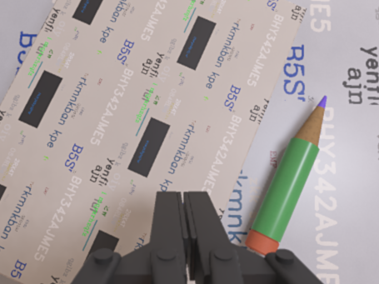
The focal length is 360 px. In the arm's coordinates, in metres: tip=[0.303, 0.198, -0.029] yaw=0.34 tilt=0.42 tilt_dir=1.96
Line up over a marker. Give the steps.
Marker: at (286, 185)
Going straight down, the gripper lands at: (177, 205)
Offset right in the picture ≈ 0.059 m
Offset up in the picture ≈ 0.010 m
Picture right, in the arm's axes = (cos(yaw), sin(yaw)) = (cos(0.34), sin(0.34)) = (0.943, 0.333)
Picture up, in the arm's axes = (-sin(yaw), cos(yaw)) = (-0.333, 0.943)
Move = offset right × picture right + offset up × picture up = 0.059 × (0.943, 0.333) + 0.010 × (-0.333, 0.943) = (0.052, 0.029) m
Goal = tip + move = (0.303, 0.198) + (0.052, 0.029) = (0.355, 0.227) m
Distance to move = √(0.052² + 0.029²) = 0.060 m
Lined up before moving (within 0.02 m)? 0.060 ≥ 0.02, so no
